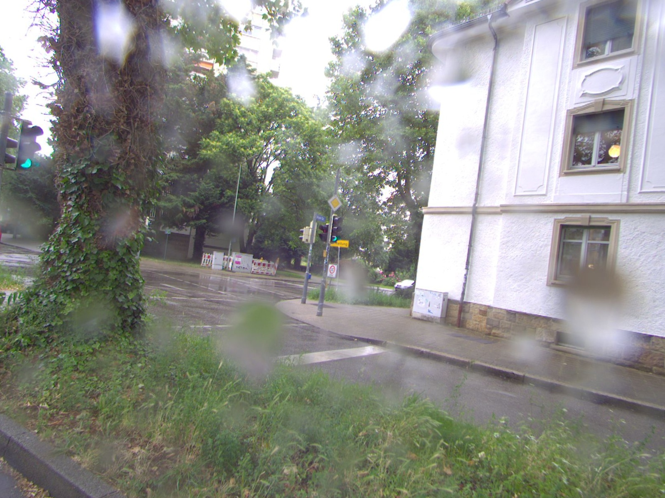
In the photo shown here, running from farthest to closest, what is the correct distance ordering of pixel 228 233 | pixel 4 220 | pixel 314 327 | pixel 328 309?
1. pixel 228 233
2. pixel 328 309
3. pixel 314 327
4. pixel 4 220

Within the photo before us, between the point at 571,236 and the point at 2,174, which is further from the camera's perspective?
the point at 571,236

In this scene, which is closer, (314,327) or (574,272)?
(314,327)

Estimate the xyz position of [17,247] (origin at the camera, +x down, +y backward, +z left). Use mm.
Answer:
(-28, -6799, 5294)

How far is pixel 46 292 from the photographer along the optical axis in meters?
9.44

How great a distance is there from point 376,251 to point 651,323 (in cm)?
5626

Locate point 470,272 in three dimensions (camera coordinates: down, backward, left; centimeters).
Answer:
(76, -1354, -453)

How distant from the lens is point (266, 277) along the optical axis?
33.3 metres

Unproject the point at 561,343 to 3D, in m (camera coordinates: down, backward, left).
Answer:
(2.49, -11.20, -6.22)

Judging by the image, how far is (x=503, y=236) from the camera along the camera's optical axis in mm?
12604

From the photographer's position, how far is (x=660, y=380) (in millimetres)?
8889

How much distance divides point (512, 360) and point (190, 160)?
1271 inches

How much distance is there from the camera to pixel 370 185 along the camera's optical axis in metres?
21.8

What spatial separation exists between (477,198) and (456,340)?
16.5 ft

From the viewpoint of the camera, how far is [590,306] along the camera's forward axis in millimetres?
10767

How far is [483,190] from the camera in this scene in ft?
44.6

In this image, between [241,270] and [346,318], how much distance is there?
70.8 ft

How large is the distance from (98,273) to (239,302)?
985cm

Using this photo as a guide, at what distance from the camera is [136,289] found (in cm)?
441

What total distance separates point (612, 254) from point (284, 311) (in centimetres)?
937

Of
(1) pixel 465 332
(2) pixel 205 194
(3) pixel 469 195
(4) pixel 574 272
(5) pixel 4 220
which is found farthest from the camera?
(2) pixel 205 194

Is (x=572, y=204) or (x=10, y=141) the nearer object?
(x=10, y=141)

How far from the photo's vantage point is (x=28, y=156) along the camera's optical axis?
693 cm
